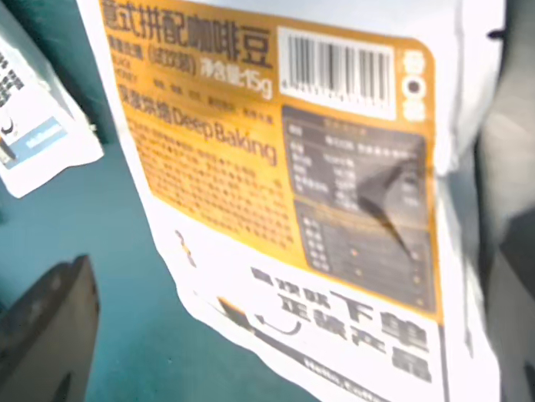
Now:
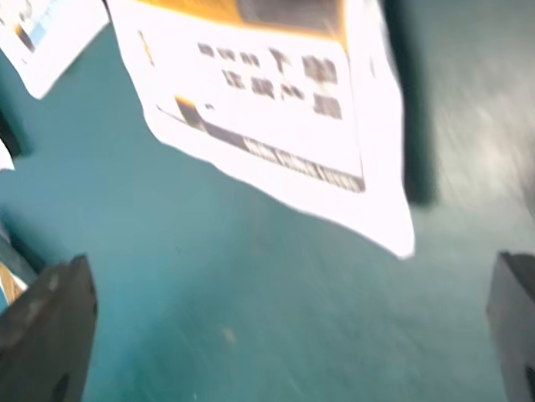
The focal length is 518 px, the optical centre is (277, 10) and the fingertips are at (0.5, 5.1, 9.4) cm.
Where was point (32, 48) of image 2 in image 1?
[14, 159]
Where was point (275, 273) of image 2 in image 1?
out of view
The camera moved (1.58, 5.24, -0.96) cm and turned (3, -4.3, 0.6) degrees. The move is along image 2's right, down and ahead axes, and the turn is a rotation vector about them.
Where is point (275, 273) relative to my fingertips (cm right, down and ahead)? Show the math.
Same point in image 1: out of view, so can't triangulate
Depth by eye ≈ 17.9 cm
Right of the camera ≈ -0.1 cm
Down from the camera ≈ 8.5 cm
Offset = (right, down, depth) - fingertips = (-0.1, 8.5, 17.9) - (0.5, 5.1, 9.4) = (-0.6, 3.4, 8.5) cm
Between the fingers? no
